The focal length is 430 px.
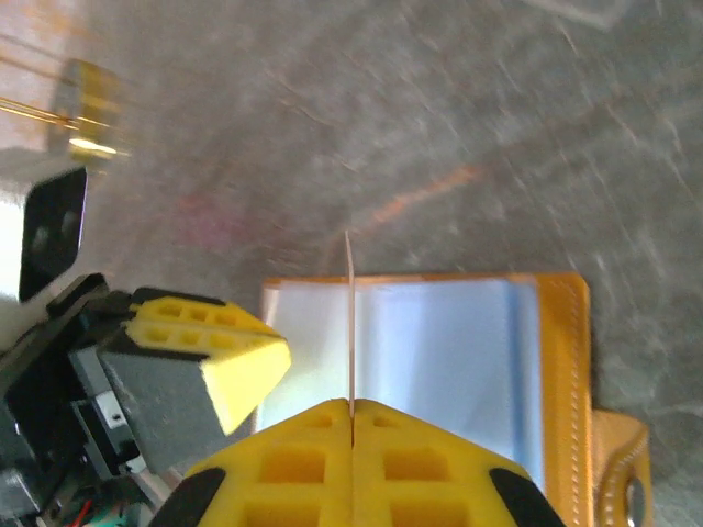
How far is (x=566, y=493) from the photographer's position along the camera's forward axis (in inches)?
4.95

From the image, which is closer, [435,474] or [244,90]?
[435,474]

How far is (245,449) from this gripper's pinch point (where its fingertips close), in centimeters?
3.1

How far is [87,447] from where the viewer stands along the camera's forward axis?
165 mm

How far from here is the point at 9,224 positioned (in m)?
0.131

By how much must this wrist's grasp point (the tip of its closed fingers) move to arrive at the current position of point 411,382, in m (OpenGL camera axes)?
(0.021, -0.011, -0.068)

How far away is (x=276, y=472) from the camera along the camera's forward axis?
0.070m

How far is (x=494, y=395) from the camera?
5.51 inches

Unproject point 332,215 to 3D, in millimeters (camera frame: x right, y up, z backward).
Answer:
(-12, 21, -209)

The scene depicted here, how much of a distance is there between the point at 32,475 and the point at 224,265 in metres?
0.152

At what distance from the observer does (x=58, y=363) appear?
0.496 ft

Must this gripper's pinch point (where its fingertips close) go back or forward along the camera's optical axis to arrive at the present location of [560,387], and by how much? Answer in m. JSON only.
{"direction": "forward", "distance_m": 0.037}

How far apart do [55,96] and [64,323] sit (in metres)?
0.538

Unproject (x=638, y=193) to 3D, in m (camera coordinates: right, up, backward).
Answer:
(0.082, 0.019, -0.123)

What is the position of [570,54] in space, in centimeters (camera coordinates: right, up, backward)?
(7.0, 6.7, -13.9)

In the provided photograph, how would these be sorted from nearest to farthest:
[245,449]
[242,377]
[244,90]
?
1. [245,449]
2. [242,377]
3. [244,90]

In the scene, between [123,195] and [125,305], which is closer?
[125,305]

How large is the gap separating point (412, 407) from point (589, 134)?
0.111 m

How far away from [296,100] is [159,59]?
0.715 feet

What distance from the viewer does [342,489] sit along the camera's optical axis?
0.192ft

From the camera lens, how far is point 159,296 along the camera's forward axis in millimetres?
189

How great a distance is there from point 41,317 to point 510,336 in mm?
184

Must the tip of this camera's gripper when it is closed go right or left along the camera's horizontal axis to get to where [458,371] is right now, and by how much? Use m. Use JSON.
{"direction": "right", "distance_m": 0.035}

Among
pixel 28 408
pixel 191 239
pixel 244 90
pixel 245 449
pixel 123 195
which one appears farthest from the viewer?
pixel 123 195

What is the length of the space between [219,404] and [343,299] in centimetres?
6.7

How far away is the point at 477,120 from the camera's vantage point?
16.0cm

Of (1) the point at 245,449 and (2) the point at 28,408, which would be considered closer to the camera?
(1) the point at 245,449
